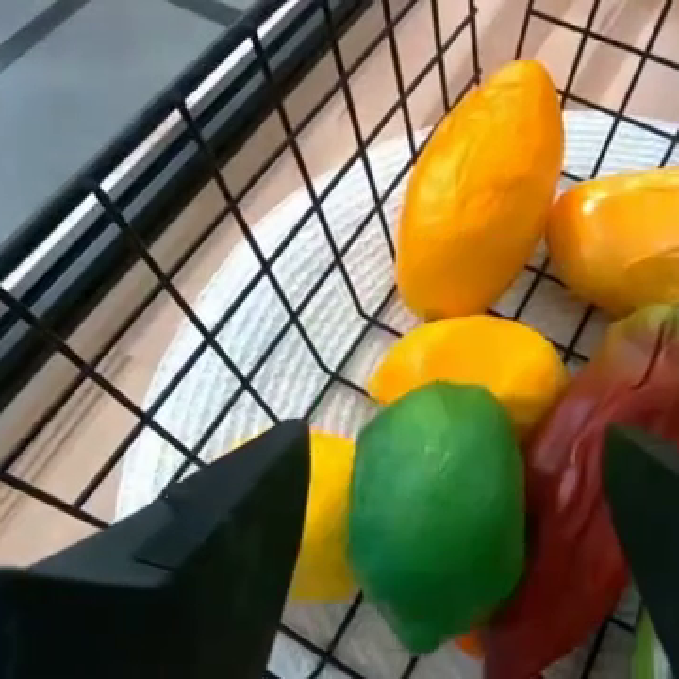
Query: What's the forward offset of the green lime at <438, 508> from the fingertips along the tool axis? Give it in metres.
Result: 0.031
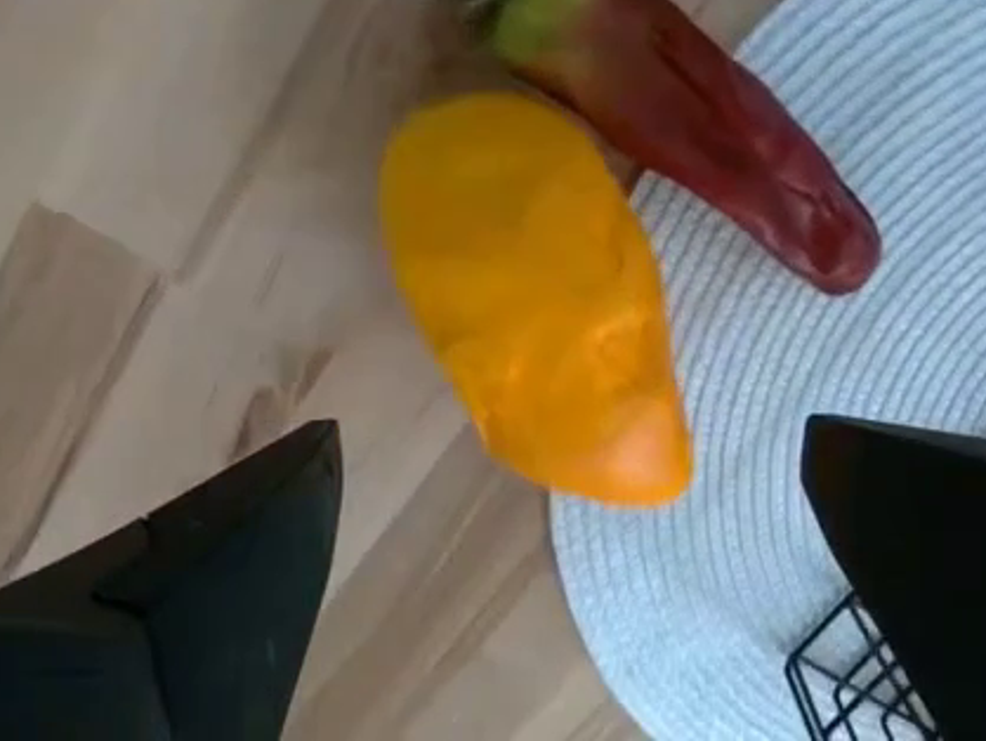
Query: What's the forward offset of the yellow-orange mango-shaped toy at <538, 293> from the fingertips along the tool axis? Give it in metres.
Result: 0.065
